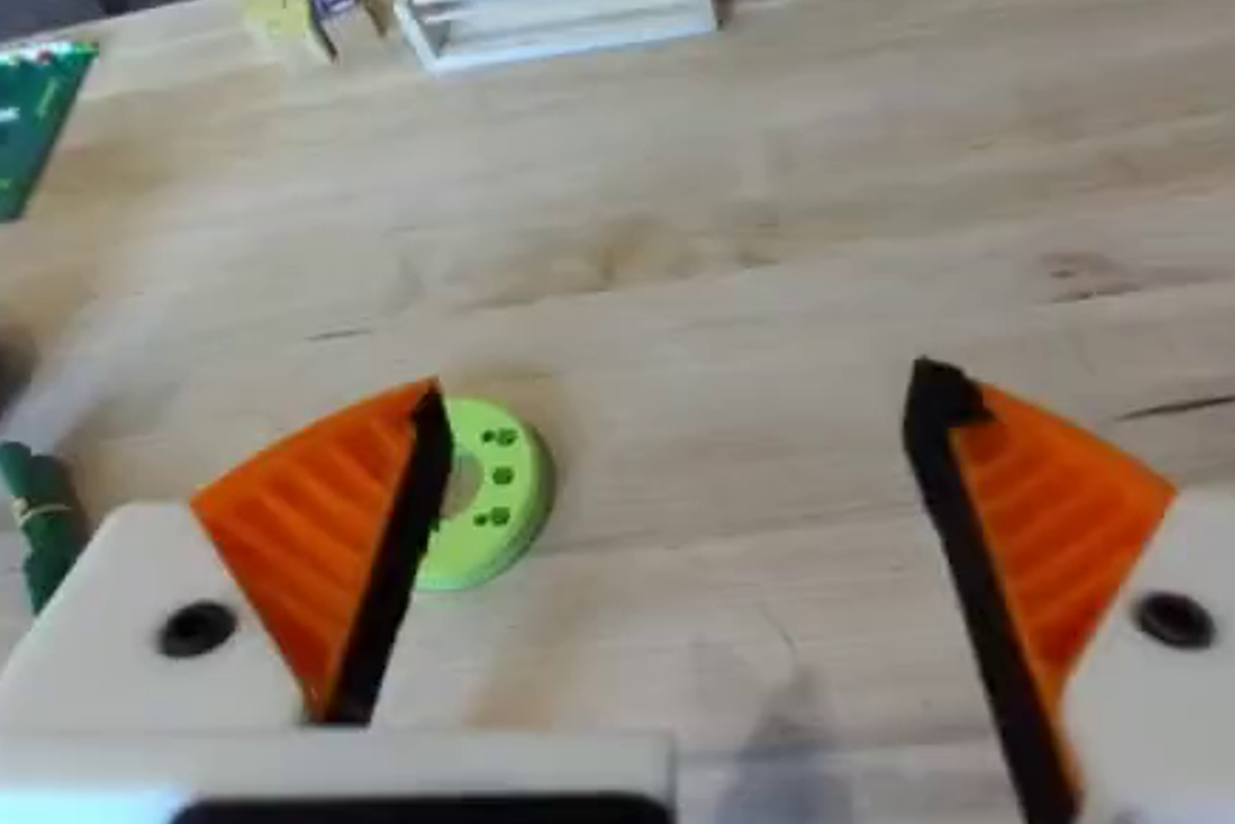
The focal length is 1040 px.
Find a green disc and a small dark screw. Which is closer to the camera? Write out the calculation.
Green disc: pixel (482, 536), depth ≈ 45.6 cm
Small dark screw: pixel (205, 621), depth ≈ 11.8 cm
Depths: 11.8 < 45.6
Closer to the camera: small dark screw
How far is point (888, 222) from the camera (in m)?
0.521
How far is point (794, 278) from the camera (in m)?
0.515
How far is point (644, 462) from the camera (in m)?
0.480
